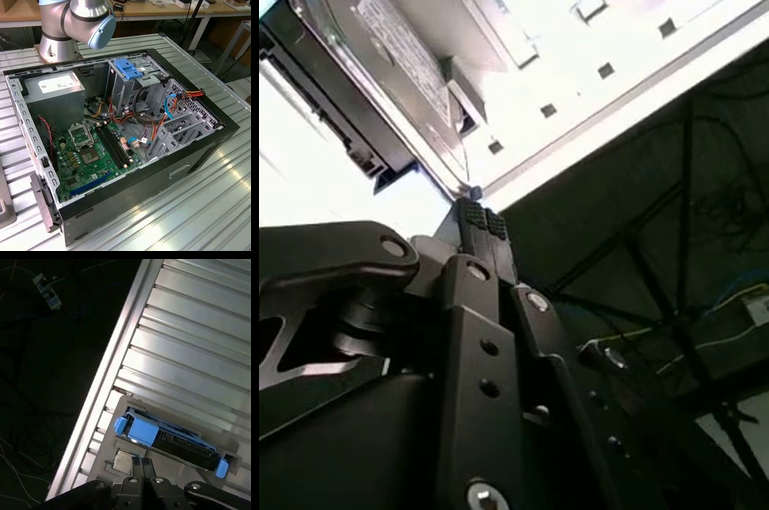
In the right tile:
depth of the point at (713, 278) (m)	1.51
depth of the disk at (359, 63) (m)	0.18
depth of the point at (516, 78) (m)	0.33
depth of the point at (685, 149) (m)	1.29
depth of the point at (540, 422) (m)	0.10
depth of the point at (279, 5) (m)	0.16
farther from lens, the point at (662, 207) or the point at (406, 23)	point at (662, 207)
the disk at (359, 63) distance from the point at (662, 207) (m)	1.24
